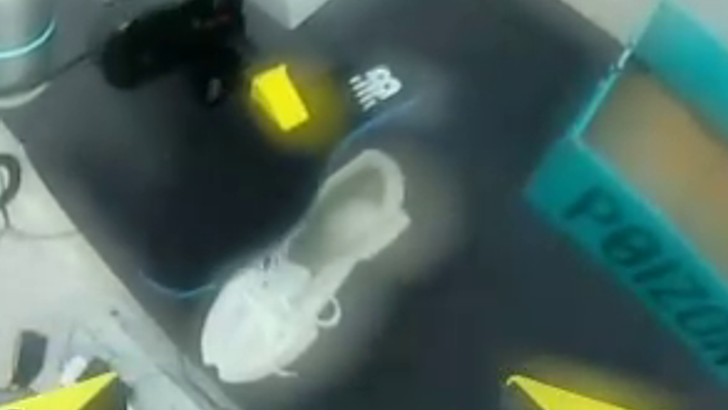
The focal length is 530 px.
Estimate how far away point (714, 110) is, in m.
0.573
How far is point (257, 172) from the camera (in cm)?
63.1
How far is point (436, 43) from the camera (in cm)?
67.9
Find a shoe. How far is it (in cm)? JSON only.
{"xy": [269, 314], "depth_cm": 49.3}
